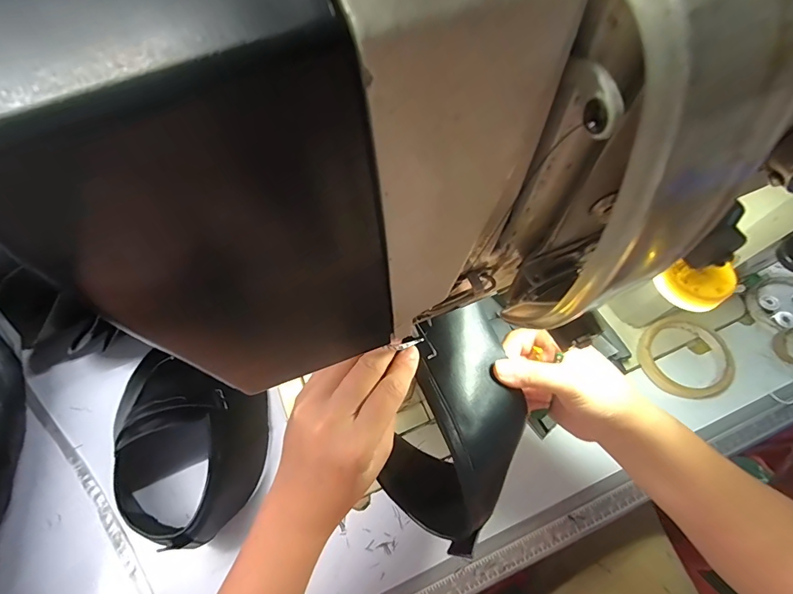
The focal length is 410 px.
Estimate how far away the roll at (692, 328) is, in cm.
44.8
